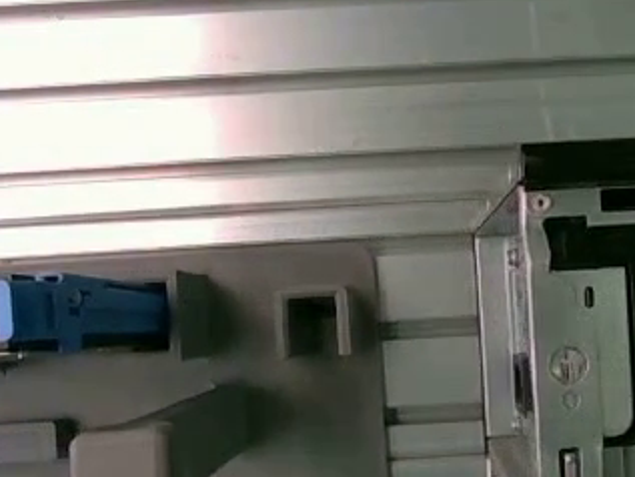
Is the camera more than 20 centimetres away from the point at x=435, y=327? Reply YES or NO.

YES

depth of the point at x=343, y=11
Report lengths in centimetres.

roughly 38.2 centimetres

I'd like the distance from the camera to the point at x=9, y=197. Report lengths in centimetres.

roughly 39.4 centimetres

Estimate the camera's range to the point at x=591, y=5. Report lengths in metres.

roughly 0.368 metres

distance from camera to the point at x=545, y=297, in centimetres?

roughly 19.3 centimetres

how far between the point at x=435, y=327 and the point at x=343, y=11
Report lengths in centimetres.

roughly 15.5 centimetres

